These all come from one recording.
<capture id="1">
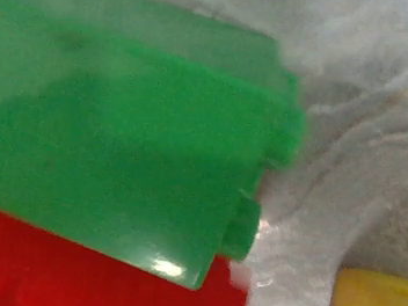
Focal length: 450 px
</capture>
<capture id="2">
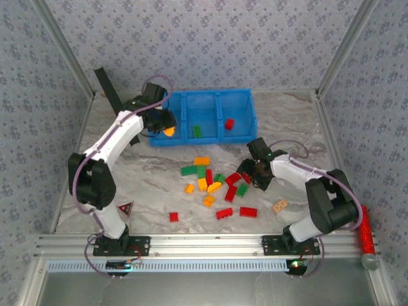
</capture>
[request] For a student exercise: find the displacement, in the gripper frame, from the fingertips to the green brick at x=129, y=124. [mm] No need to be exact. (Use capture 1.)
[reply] 3 millimeters left / 46 millimeters up / 14 millimeters back
